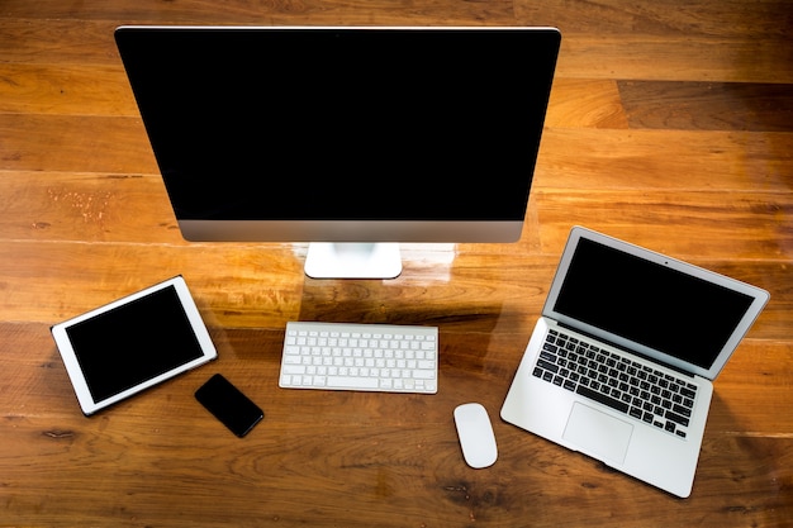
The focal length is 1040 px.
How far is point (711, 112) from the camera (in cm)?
222.3
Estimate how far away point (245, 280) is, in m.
1.927
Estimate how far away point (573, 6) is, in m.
2.490
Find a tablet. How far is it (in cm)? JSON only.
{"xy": [133, 343], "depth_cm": 178.9}
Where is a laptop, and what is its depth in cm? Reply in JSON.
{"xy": [630, 356], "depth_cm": 178.0}
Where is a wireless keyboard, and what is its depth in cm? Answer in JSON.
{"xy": [360, 357], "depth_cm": 181.0}
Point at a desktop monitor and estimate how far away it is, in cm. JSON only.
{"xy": [343, 133], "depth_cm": 165.7}
